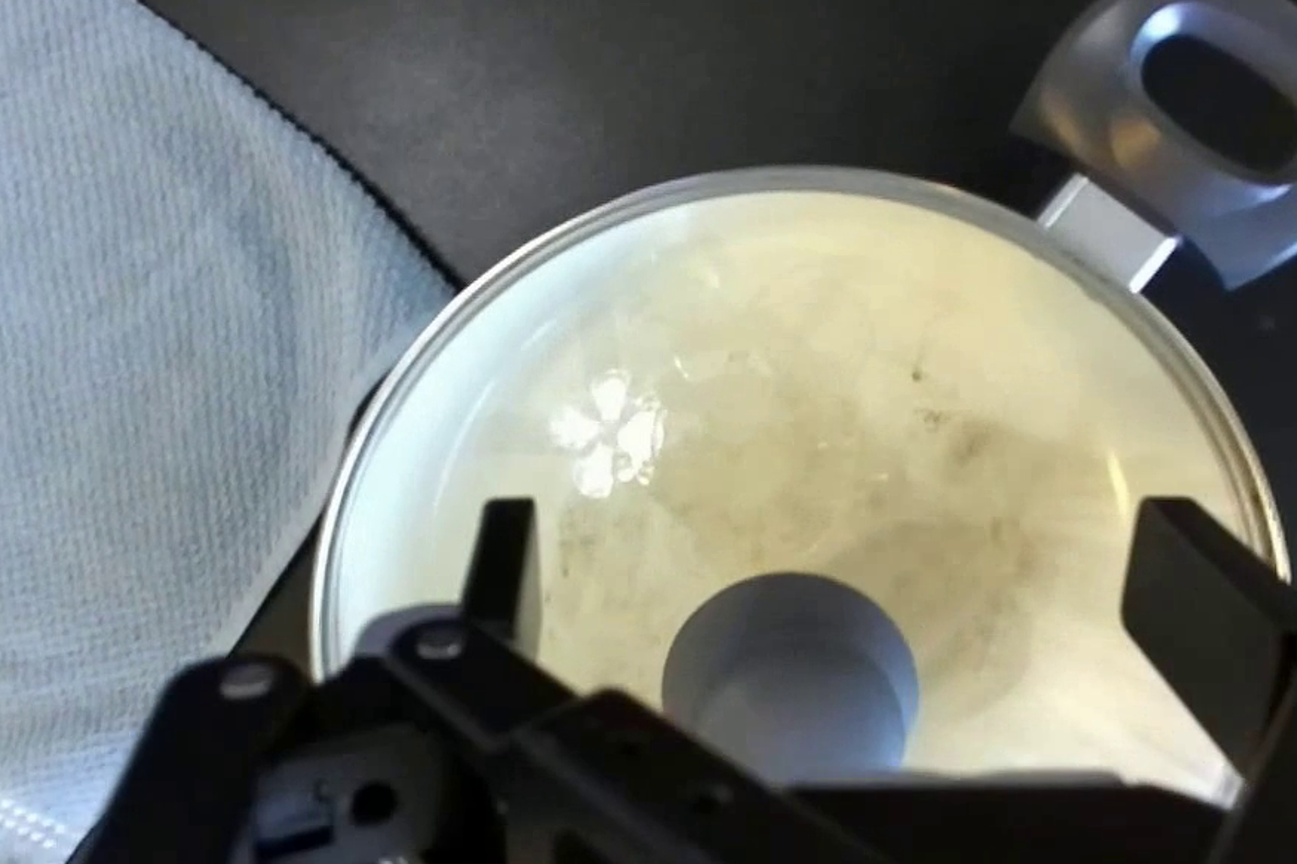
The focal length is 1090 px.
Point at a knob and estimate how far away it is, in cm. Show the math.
Position in the image: (791, 673)
Opposite edges: (662, 678), (917, 678)
Size in pixels = 917 − 662 = 255 px
True size ≈ 6.3 cm
Depth = focal length × true size ÷ size in pixels = 1090 × 6.3 ÷ 255 = 26.9 cm
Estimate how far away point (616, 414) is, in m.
0.368
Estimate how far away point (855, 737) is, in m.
0.253
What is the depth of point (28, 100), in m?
0.362
